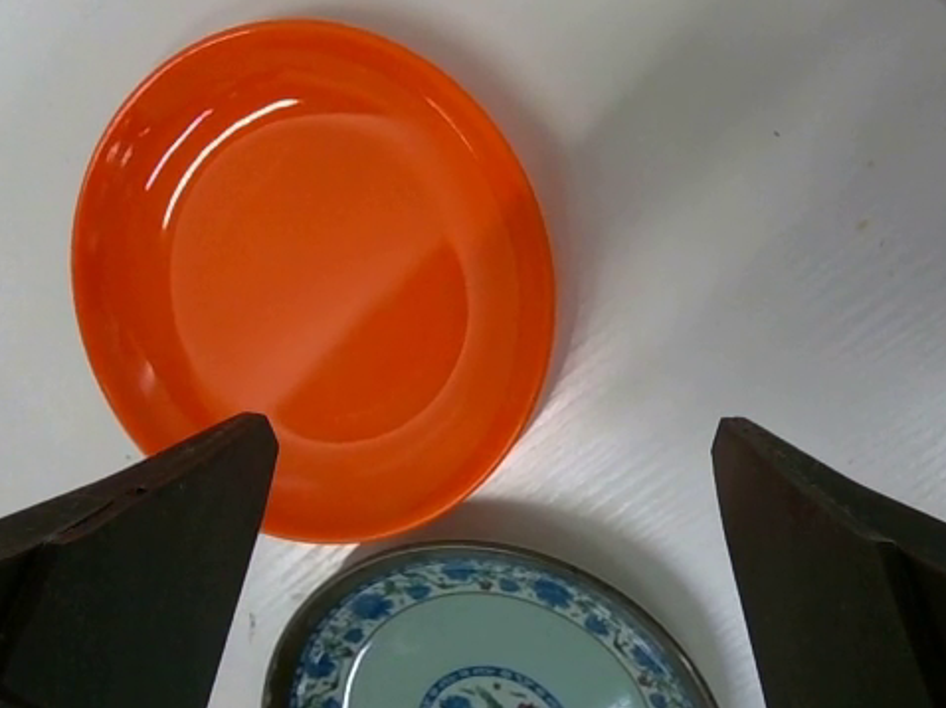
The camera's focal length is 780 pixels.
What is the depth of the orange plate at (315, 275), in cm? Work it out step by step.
True span: about 14.6 cm
Edges: (101, 139), (529, 414)
Apparent span = sqrt((529 - 101)^2 + (414 - 139)^2) = 509 px
Distance from the camera = focal length * true span / apparent span = 780 * 14.6 / 509 = 22.4 cm
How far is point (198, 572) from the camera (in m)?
0.118
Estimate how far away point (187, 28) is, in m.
0.231
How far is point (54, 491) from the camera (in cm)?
27.4
